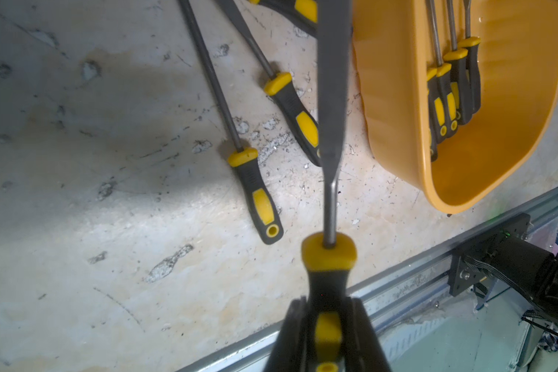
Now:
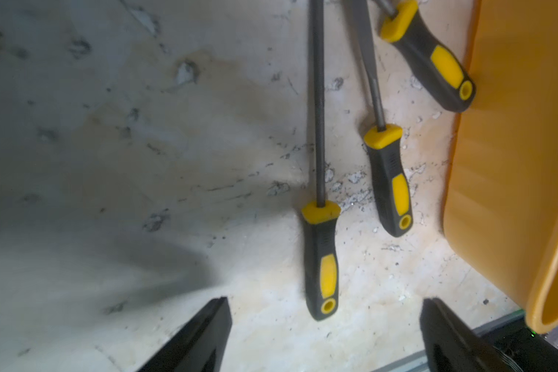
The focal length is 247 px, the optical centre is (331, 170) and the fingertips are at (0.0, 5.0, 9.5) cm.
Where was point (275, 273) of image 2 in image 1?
[223, 215]
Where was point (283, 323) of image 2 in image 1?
[245, 254]
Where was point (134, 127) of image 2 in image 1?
[64, 120]
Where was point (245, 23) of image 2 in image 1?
[125, 20]
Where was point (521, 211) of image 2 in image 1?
[401, 116]
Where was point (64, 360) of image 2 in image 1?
[73, 299]
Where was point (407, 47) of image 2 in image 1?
[270, 3]
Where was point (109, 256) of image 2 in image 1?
[80, 219]
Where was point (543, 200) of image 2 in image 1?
[407, 101]
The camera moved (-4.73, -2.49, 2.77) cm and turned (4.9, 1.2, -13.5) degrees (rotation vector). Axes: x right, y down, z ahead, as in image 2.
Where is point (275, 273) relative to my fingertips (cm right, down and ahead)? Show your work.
Same point in image 1: (223, 215)
Lens distortion: small
Corrected for the turn = (223, 215) rotated by (-4.9, -1.2, 13.5) degrees = (205, 210)
Disparity in x = 205 - 275 = -70 px
Pixels from centre = 205 - 331 = -126 px
Depth = (focal length * move right - pixels from centre * move ahead) / disparity = (247 * (-4.73) - (-126) * 2.77) / (-70) = (-1168.31 - (-349.02)) / (-70) = -819.29 / (-70) = 11.7 cm
Right of the camera ~ -2.7 cm
Down from the camera ~ 4.6 cm
Offset = (right, down, depth) - fingertips = (-2.7, 4.6, 11.7) - (0.0, 5.0, 9.5) = (-2.7, -0.4, 2.2) cm
Between the fingers? no
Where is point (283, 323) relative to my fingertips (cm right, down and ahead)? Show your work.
Same point in image 1: (245, 254)
Lens distortion: small
Corrected for the turn = (245, 254) rotated by (-4.9, -1.2, 13.5) degrees = (216, 255)
Disparity in y = 255 - 323 = -68 px
Pixels from centre = 255 - 170 = 85 px
Depth = (focal length * move down - pixels from centre * move ahead) / disparity = (247 * (-2.49) - 85 * 2.77) / (-68) = (-615.03 - 235.45) / (-68) = -850.48 / (-68) = 12.5 cm
Right of the camera ~ -2.5 cm
Down from the camera ~ 7.2 cm
Offset = (right, down, depth) - fingertips = (-2.5, 7.2, 12.5) - (0.0, 5.0, 9.5) = (-2.5, 2.2, 3.0) cm
Between the fingers? no
